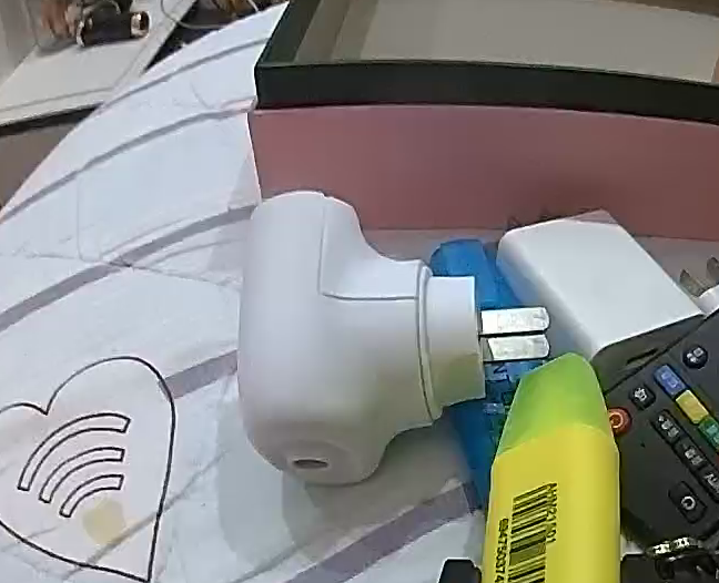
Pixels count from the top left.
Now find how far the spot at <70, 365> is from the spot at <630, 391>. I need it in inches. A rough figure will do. 6
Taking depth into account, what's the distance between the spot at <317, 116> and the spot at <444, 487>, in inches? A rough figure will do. 4
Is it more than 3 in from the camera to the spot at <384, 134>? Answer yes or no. yes
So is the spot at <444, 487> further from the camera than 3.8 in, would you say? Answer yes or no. yes
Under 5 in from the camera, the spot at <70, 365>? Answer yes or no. no
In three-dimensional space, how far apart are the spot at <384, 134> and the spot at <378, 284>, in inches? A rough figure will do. 3
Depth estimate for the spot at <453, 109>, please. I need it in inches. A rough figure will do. 8
